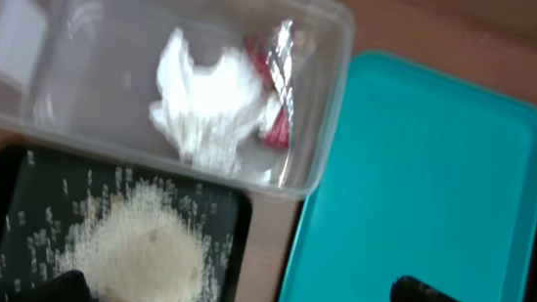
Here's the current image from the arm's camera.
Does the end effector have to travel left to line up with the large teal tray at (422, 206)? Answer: No.
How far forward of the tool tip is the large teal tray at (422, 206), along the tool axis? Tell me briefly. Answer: Still 10.9 in.
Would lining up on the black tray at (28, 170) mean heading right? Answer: No.
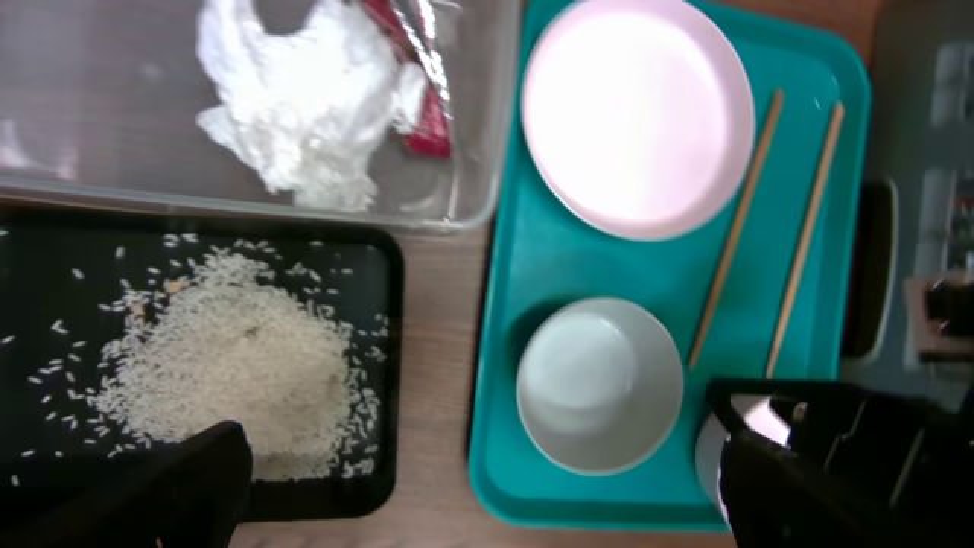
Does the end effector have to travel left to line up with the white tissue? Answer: Yes.
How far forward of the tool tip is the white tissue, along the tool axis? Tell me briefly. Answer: Still 10.4 in.
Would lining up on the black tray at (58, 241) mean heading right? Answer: No.
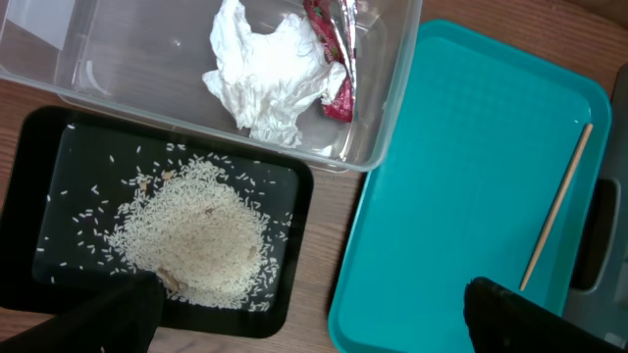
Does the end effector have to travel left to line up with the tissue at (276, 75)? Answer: Yes.
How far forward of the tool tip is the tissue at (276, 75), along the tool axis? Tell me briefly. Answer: Still 10.7 in.
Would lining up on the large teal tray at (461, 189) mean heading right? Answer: Yes.
